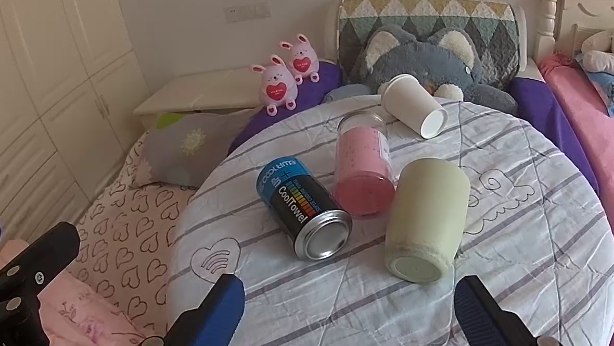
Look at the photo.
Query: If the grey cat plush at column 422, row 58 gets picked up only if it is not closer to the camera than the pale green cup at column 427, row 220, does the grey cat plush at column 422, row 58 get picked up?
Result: yes
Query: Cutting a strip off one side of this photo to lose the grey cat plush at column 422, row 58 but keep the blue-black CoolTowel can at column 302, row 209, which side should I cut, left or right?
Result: right
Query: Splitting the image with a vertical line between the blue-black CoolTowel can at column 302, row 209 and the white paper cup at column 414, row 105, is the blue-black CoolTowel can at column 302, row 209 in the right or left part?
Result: left
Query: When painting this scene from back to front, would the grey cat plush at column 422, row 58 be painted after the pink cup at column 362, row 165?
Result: no
